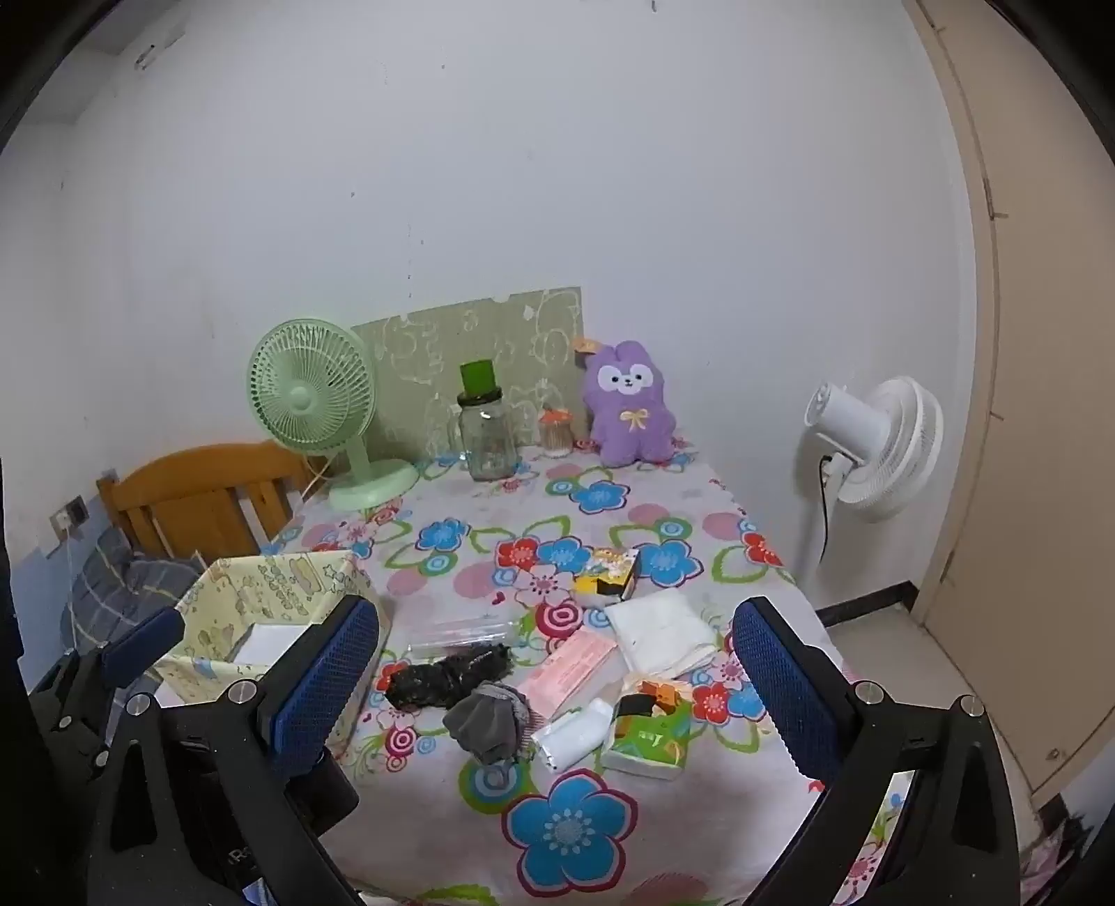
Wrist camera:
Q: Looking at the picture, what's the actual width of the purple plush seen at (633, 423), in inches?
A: 4.7
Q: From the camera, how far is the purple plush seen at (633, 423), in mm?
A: 657
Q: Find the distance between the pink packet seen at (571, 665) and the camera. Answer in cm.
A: 32.6
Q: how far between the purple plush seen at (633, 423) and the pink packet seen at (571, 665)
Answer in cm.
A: 42.1
